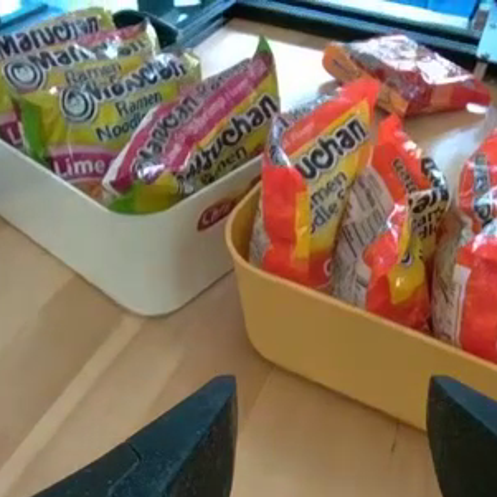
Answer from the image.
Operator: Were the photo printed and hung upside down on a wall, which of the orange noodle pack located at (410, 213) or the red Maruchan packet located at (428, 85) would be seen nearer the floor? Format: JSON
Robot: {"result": "the red Maruchan packet"}
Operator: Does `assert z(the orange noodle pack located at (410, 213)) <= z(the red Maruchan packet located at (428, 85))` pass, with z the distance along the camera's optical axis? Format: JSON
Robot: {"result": "yes"}
